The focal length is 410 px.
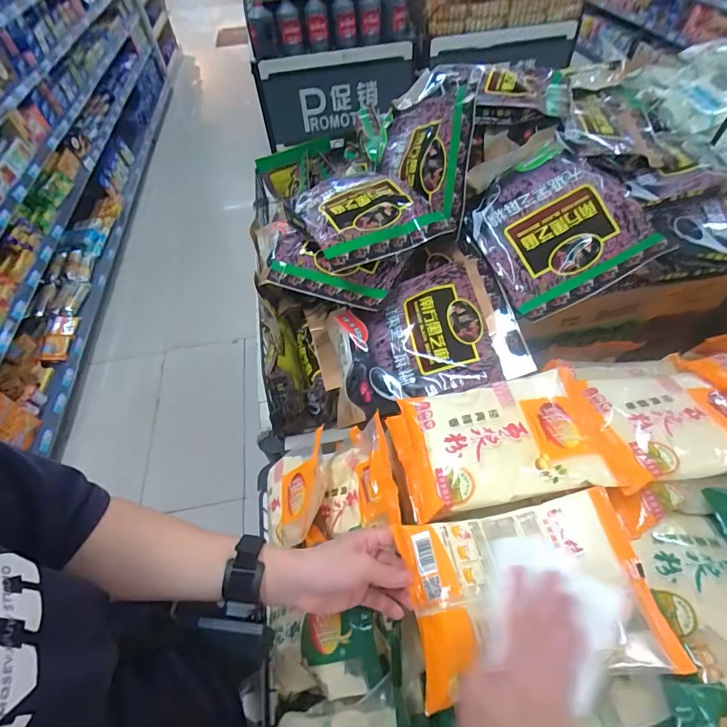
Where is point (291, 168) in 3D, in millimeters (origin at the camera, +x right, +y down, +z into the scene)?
(-217, -591, 1241)

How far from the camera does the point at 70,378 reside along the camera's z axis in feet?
6.17

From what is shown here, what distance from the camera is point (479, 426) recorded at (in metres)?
0.50

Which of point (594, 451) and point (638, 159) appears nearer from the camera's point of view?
point (594, 451)

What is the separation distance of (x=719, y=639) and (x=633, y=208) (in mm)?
551

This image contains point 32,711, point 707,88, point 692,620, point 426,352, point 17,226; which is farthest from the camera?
point 17,226

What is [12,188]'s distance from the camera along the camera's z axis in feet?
6.40

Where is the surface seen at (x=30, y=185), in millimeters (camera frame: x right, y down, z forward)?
(-1784, -955, 2200)

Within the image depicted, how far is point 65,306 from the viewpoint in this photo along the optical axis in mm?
2102

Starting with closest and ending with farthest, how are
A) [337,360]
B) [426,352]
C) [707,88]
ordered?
[426,352] → [337,360] → [707,88]

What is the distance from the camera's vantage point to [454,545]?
1.380 ft

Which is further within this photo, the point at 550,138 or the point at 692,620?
the point at 550,138

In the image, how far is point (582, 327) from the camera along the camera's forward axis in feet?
2.66

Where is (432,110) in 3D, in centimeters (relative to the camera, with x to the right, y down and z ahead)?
(12.0, -44.1, 71.3)

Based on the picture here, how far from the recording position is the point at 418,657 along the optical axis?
0.47 metres

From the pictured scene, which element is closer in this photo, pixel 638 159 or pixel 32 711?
pixel 32 711

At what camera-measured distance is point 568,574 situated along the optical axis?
38.2 centimetres

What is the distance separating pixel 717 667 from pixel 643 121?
90.6 cm

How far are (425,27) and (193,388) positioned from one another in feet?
7.72

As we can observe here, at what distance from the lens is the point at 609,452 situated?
48.5 centimetres

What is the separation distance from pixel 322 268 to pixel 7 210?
6.405 feet

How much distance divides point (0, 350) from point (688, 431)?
2.16 m

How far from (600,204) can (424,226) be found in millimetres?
265
